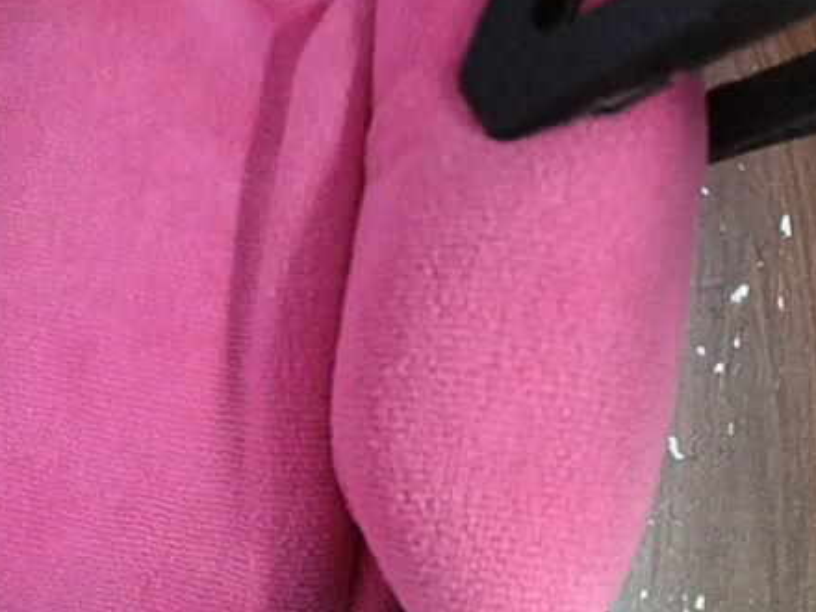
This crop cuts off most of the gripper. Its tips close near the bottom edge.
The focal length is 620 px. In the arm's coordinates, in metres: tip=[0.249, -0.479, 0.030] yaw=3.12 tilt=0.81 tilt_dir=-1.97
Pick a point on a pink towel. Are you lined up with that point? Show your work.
Pink towel: pixel (219, 255)
Where the gripper would land, going straight down: (504, 587)
Error right in the picture ≈ -0.049 m
Error up in the picture ≈ 0.054 m
Picture right, in the arm's axes = (cos(yaw), sin(yaw)) = (cos(3.12), sin(3.12)) = (-1.000, 0.022)
Picture up, in the arm's axes = (-sin(yaw), cos(yaw)) = (-0.022, -1.000)
Move = error right × picture right + error up × picture up = -0.049 × (-1.000, 0.022) + 0.054 × (-0.022, -1.000) = (0.048, -0.055) m
Target = tip + move = (0.249, -0.479) + (0.048, -0.055) = (0.297, -0.534) m
Length of the move = √(0.048² + (-0.055)²) = 0.073 m
Lined up (within 0.02 m)? 0.073 ≥ 0.02, so no
